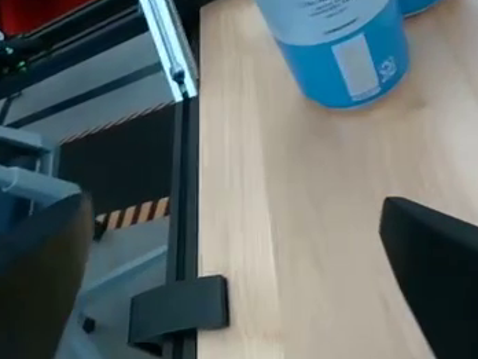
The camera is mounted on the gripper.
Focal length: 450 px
- How much more must the gripper move forward for its fingers to be level with the black frame rail at pixel (186, 169)? Reply in plain English.
- The fingertips would draw even with the black frame rail at pixel (186, 169) after a forward move of 169 millimetres.
- How far left or right of the fingertips is the black frame rail at pixel (186, 169)? Reply in plain English.
- In the left-right direction, the black frame rail at pixel (186, 169) is displaced from the claw by 15 millimetres to the left.
